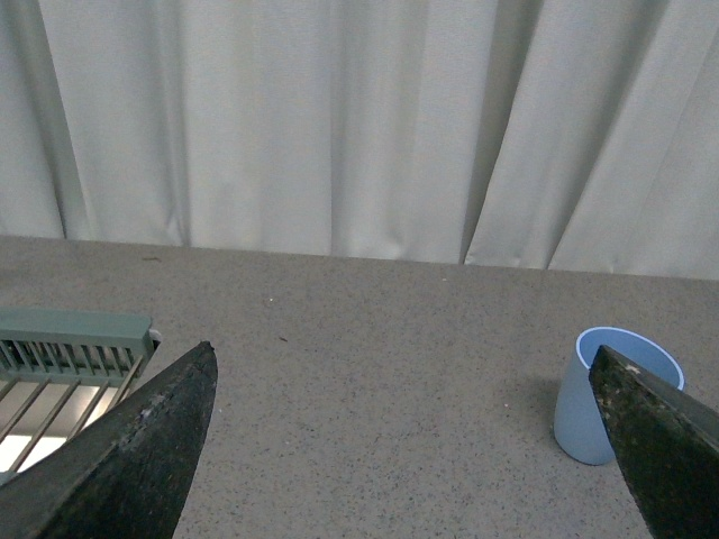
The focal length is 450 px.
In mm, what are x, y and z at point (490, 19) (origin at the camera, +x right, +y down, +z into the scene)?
(141, -276, 478)

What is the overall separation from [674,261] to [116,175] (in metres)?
0.809

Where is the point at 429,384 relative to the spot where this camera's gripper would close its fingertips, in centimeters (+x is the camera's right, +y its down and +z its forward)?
(6.4, 9.0, 36.2)

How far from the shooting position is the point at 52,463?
6.4 centimetres

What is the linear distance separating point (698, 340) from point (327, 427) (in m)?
0.475

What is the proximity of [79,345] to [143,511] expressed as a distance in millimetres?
485

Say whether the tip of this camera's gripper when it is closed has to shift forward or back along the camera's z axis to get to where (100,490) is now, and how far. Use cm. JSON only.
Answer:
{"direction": "back", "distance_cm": 3.9}

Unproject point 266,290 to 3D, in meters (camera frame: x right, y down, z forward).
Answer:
(-0.120, 0.018, 0.584)

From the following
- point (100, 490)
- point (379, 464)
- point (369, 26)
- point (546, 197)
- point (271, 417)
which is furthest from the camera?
point (546, 197)

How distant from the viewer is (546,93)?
1.699 feet

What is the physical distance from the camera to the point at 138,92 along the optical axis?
55.7cm

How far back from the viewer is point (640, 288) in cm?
64.4

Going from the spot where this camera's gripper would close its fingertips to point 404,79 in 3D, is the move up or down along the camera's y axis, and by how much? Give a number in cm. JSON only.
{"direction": "up", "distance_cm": 25.3}

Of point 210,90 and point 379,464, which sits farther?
point 210,90

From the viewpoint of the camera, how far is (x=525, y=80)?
0.504 metres

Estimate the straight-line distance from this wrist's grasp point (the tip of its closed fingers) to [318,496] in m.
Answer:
0.302

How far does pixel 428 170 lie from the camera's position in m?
0.578

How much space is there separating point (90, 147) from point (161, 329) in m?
0.272

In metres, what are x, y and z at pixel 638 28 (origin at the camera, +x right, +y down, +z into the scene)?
(0.311, -0.276, 0.495)

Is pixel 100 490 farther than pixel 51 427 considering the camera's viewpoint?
No

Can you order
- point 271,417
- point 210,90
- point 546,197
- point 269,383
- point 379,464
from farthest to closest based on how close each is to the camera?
point 546,197
point 210,90
point 269,383
point 271,417
point 379,464

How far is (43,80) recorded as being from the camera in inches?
22.12

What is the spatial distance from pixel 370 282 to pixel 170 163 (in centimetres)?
32.2

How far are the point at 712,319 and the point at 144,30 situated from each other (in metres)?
0.804

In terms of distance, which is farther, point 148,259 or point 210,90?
point 148,259

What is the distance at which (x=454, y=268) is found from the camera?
65.2 cm

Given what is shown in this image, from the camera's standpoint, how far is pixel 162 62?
541 millimetres
